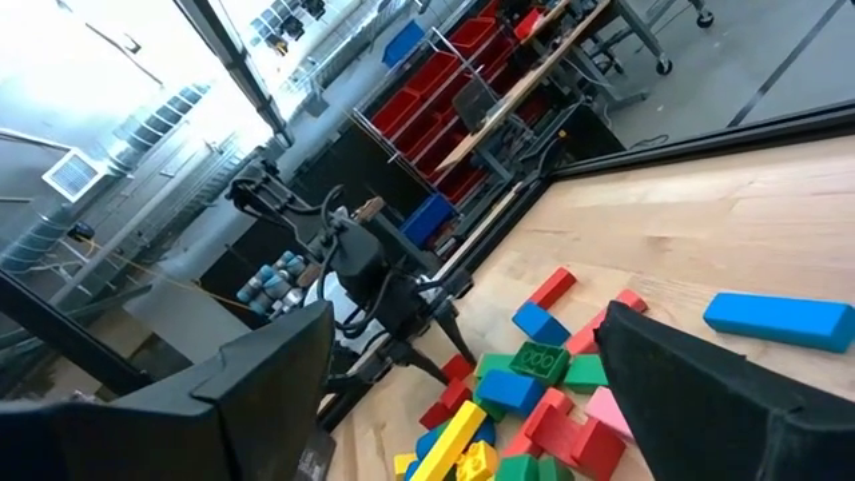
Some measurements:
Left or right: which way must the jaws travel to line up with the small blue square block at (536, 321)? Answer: right
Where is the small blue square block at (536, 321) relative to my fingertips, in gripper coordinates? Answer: 95 mm to the right, then 168 mm down, then 280 mm forward
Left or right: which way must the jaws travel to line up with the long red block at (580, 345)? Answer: right
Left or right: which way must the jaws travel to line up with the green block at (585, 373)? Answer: right
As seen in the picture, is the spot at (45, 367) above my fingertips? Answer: no
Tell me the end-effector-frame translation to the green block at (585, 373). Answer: 113 mm to the right, then 161 mm down, then 189 mm forward
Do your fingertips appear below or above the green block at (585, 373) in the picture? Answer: above
